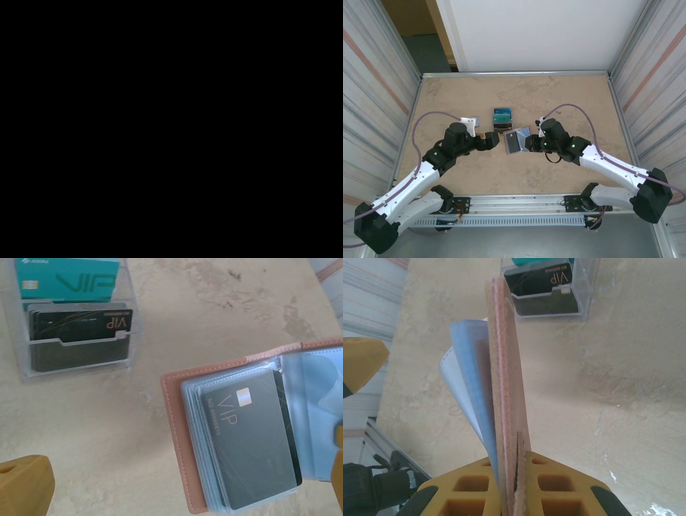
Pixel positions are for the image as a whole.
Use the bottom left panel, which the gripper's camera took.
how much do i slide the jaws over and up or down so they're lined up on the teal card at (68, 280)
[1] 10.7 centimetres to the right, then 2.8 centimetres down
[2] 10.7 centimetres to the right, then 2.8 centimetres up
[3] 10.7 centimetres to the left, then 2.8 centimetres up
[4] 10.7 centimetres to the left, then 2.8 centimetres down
3
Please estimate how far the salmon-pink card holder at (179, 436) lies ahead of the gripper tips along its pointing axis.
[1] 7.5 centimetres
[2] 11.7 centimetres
1
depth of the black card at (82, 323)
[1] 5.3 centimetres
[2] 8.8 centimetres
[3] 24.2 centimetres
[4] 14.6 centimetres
3
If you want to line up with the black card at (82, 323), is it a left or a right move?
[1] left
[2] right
1
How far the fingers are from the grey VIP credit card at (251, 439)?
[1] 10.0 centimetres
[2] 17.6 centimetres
1
